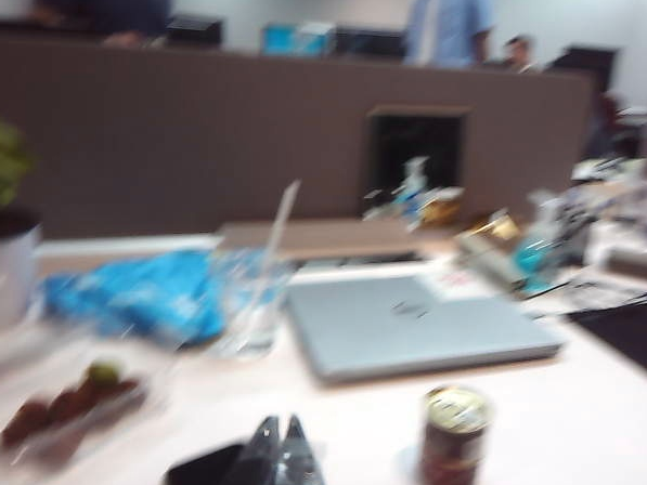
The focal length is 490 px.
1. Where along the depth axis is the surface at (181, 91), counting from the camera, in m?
0.788 metres
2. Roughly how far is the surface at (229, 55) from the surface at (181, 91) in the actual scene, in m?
0.095 metres
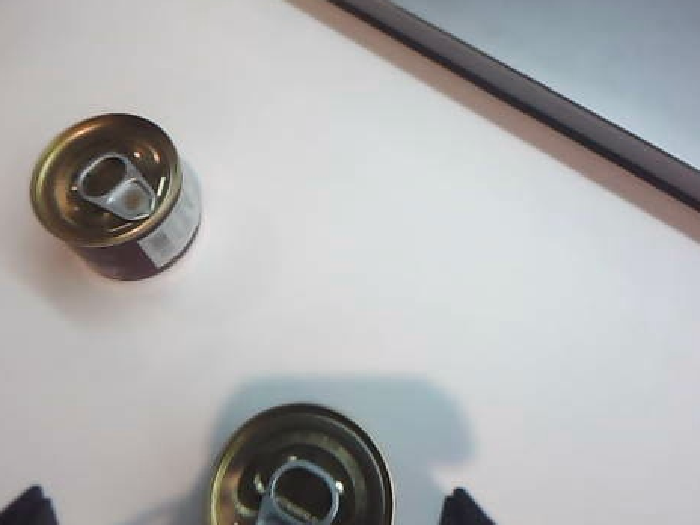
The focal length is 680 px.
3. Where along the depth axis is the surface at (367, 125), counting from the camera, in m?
0.291 metres
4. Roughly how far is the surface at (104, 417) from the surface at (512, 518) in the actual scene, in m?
0.145 metres
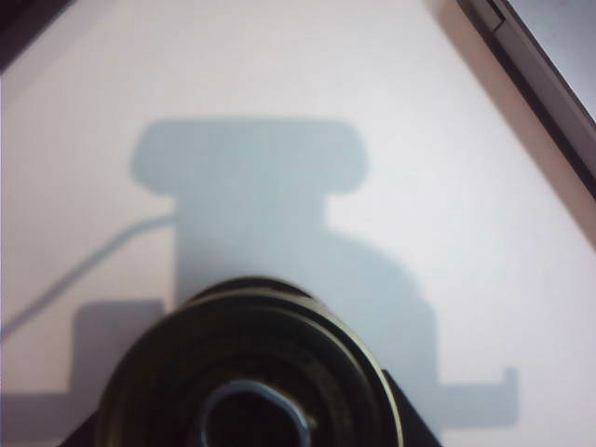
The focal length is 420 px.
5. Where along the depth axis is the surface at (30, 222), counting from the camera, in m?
0.150 metres
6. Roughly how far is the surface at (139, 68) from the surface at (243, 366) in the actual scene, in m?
0.124 metres
